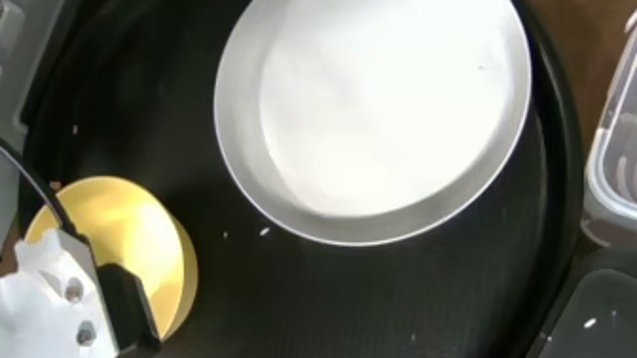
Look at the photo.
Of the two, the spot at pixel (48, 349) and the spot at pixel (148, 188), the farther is the spot at pixel (148, 188).
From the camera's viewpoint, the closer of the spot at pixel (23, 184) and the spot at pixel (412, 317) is the spot at pixel (412, 317).
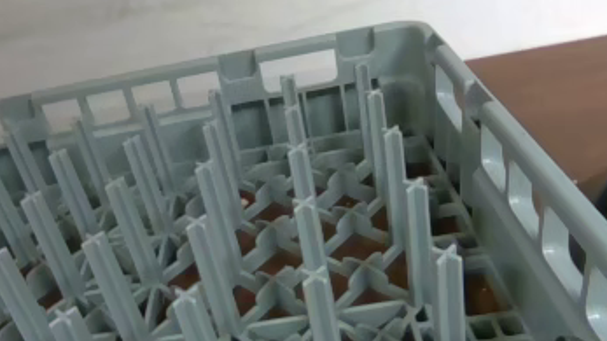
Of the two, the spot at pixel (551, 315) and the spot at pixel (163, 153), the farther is the spot at pixel (163, 153).
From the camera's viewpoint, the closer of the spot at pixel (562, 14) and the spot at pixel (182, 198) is the spot at pixel (182, 198).
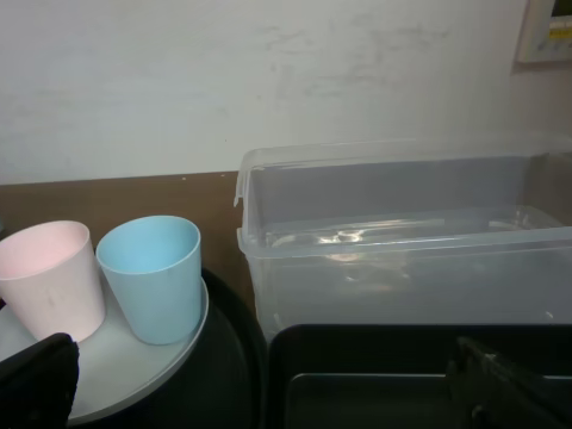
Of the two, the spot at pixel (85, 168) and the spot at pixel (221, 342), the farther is the spot at pixel (85, 168).
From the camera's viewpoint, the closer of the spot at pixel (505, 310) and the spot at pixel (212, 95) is the spot at pixel (505, 310).
